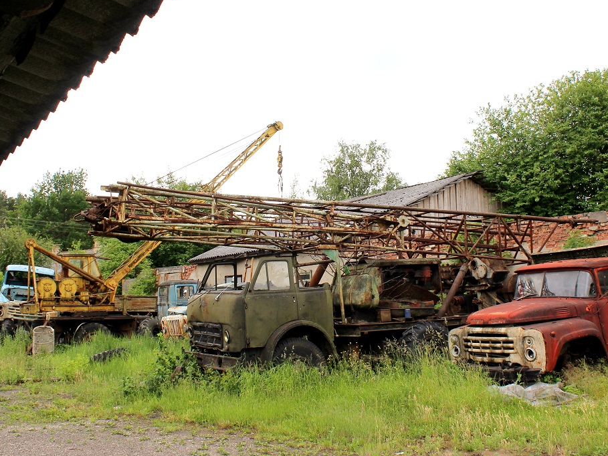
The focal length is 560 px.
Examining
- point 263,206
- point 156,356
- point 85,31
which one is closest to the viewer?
point 85,31

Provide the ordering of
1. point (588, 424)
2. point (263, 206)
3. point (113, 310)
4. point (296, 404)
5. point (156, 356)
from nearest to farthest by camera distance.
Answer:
point (588, 424) → point (296, 404) → point (263, 206) → point (156, 356) → point (113, 310)

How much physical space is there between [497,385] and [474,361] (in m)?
0.88

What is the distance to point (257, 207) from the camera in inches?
363

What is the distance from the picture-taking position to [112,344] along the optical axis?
14740 millimetres

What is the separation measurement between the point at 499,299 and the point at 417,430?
6.16 meters

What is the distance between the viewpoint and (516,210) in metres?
23.9

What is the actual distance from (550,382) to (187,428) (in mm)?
4836

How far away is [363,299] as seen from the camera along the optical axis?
1044 centimetres

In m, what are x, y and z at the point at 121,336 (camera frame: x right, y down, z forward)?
(-5.44, 3.26, 17.03)

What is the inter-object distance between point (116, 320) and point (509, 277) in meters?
11.6

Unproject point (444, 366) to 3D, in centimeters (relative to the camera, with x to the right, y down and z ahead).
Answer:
(208, 204, 813)

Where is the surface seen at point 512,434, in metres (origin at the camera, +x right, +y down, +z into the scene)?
(2.17, 2.16, 5.68)

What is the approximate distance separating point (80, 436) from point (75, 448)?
1.82ft

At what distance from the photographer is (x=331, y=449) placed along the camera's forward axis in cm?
598

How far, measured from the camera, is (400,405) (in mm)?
7047

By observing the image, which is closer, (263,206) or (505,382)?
(505,382)

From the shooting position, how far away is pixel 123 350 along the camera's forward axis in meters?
12.9

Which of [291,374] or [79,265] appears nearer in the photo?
[291,374]

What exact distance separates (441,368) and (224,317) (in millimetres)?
3380

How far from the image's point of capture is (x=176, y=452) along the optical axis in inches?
236

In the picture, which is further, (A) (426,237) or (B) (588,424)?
(A) (426,237)

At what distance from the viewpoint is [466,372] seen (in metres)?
7.60
